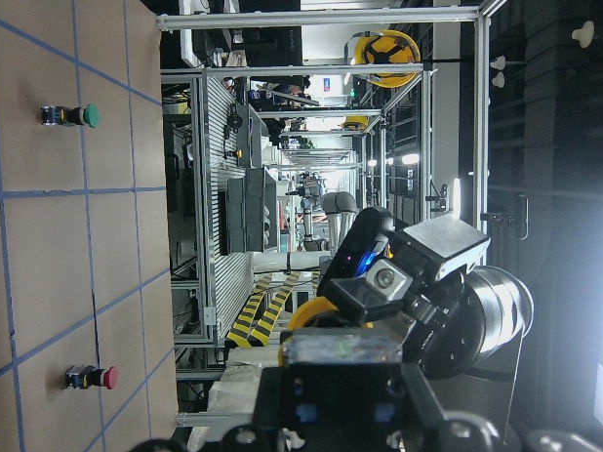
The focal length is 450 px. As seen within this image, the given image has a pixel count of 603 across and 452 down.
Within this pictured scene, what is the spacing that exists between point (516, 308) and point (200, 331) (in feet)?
6.117

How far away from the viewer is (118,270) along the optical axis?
100.5 centimetres

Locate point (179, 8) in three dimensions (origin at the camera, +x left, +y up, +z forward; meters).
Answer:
(0.511, 0.909, 1.894)

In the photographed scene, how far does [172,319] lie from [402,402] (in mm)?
1369

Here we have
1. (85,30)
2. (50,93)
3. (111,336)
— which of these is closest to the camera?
(50,93)

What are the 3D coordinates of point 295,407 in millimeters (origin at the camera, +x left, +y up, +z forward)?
(2, -54, 133)

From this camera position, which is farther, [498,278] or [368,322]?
[498,278]

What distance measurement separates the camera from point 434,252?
0.235m

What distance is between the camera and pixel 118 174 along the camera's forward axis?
3.325ft

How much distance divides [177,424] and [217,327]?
0.660 m

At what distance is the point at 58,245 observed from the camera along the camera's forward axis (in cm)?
76.7

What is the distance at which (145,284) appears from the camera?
116.5 centimetres

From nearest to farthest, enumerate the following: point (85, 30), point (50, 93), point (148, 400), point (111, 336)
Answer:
point (50, 93) → point (85, 30) → point (111, 336) → point (148, 400)

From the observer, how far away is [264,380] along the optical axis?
145 millimetres

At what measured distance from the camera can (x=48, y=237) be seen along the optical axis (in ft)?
2.422

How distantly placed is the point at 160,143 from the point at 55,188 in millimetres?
563

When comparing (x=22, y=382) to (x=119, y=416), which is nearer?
(x=22, y=382)

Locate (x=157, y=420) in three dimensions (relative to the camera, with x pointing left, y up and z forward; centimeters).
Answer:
(39.3, -53.1, 123.4)

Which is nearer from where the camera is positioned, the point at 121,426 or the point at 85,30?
the point at 85,30

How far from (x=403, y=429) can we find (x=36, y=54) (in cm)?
80.3

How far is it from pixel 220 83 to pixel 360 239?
201.9cm

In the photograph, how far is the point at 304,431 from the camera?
133 millimetres

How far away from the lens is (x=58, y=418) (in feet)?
2.478
